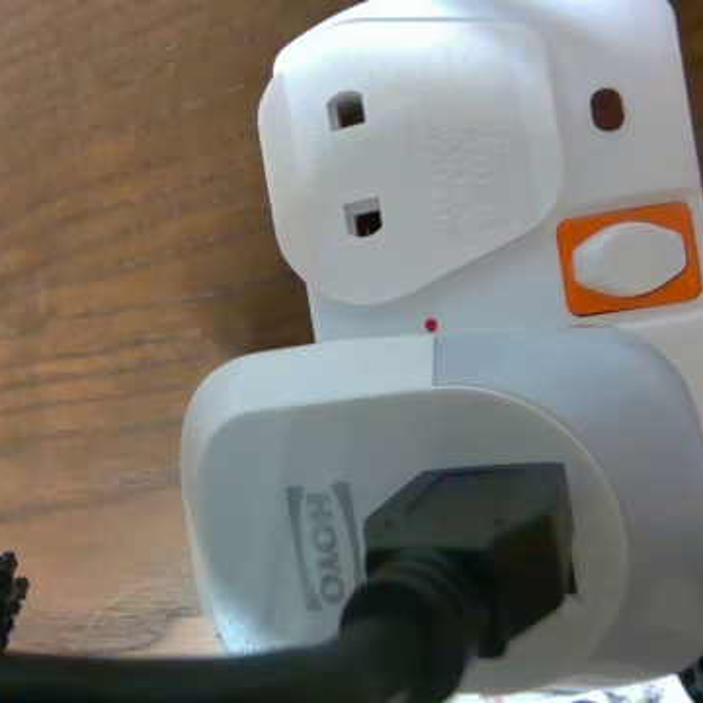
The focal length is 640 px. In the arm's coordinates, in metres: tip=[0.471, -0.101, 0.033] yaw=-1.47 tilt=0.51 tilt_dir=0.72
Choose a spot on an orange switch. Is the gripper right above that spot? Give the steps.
Orange switch: at (627, 262)
Spot straight below the gripper: (299, 581)
Gap right in the image ≈ 0.047 m
Gap up in the image ≈ 0.049 m
Image right, in the arm's axes = (cos(yaw), sin(yaw)) = (cos(-1.47), sin(-1.47)) = (0.101, -0.995)
Image up, in the arm's axes = (-sin(yaw), cos(yaw)) = (0.995, 0.101)
Move = gap right * image right + gap up * image up = 0.047 * (0.101, -0.995) + 0.049 * (0.995, 0.101) = (0.054, -0.042) m
Goal = tip + move = (0.471, -0.101) + (0.054, -0.042) = (0.525, -0.143) m
Length of the move = sqrt(0.054^2 + (-0.042)^2) = 0.068 m
Lined up (within 0.02 m)? 0.068 >= 0.02, so no
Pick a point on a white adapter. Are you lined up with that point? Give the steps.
White adapter: at (561, 420)
Spot straight below the gripper: (299, 581)
Gap right in the image ≈ 0.035 m
Gap up in the image ≈ 0.028 m
Image right, in the arm's axes = (cos(yaw), sin(yaw)) = (cos(-1.47), sin(-1.47)) = (0.101, -0.995)
Image up, in the arm's axes = (-sin(yaw), cos(yaw)) = (0.995, 0.101)
Move = gap right * image right + gap up * image up = 0.035 * (0.101, -0.995) + 0.028 * (0.995, 0.101) = (0.031, -0.032) m
Goal = tip + move = (0.471, -0.101) + (0.031, -0.032) = (0.502, -0.133) m
Length of the move = sqrt(0.031^2 + (-0.032)^2) = 0.045 m
Lined up (within 0.02 m)? 0.045 >= 0.02, so no
